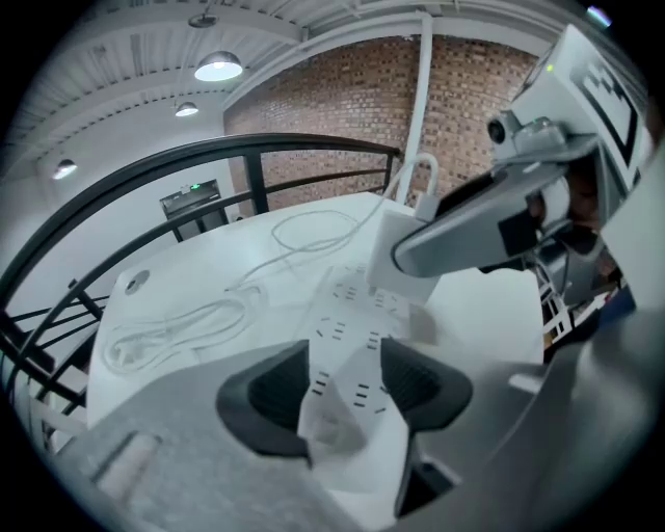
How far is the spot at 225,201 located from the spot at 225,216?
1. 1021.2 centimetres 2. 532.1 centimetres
2
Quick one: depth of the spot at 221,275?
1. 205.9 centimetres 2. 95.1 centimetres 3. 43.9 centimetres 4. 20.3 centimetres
4
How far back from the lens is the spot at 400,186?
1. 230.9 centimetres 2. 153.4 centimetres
2
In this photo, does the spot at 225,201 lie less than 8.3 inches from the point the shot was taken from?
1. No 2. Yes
1
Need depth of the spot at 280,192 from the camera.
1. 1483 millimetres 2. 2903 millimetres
2
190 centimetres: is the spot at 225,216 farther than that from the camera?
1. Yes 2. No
1
